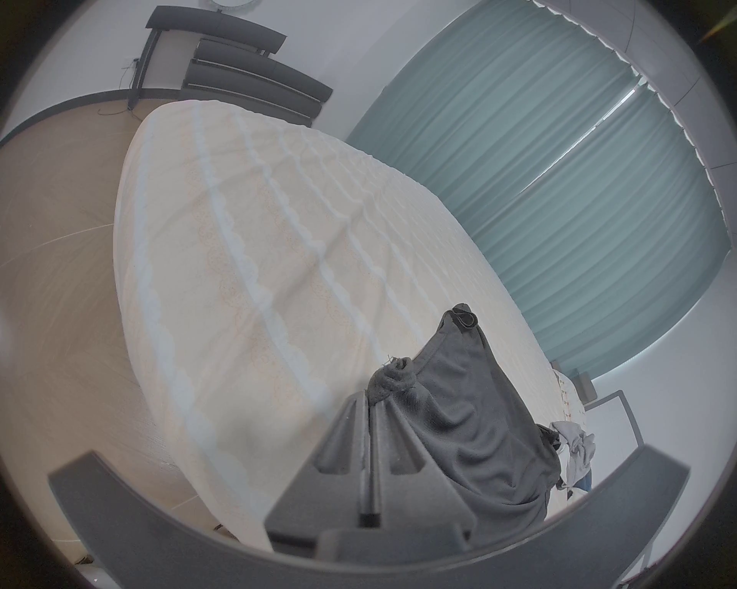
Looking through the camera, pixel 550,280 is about 45.8 inches away.
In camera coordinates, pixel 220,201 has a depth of 6.0 inches.
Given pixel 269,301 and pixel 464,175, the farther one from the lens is pixel 464,175.
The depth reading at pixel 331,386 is 5.4 inches.
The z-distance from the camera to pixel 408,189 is 27.9 inches.
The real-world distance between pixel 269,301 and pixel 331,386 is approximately 3.1 inches.
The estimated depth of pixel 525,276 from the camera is 50.1 inches.
